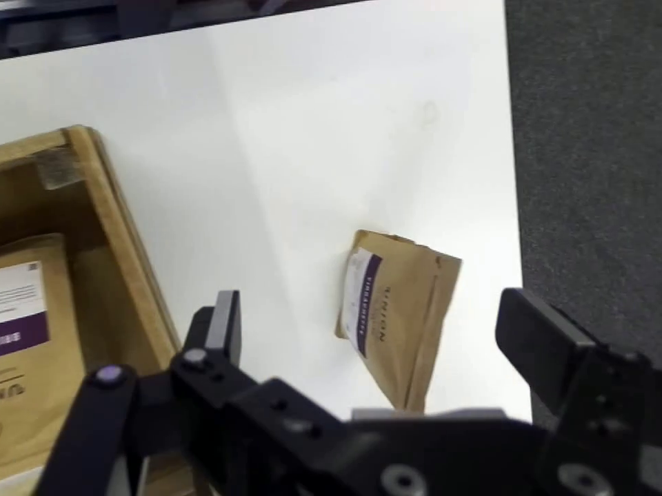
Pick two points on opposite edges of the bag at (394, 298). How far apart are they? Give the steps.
Actual size ≈ 12.2 cm
Edges: (374, 379), (409, 240)
Size in pixels = √((409 − 374)² + (379 − 240)²) = 143 px
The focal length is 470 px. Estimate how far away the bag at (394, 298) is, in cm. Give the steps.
Distance = focal length × actual size / size in pixels = 470 × 12.2 / 143 = 40.1 cm
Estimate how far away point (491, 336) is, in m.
0.58
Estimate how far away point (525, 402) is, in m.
0.62
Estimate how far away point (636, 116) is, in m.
1.50
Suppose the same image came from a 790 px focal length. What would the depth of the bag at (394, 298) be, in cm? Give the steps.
Distance = focal length × actual size / size in pixels = 790 × 12.2 / 143 = 67.4 cm
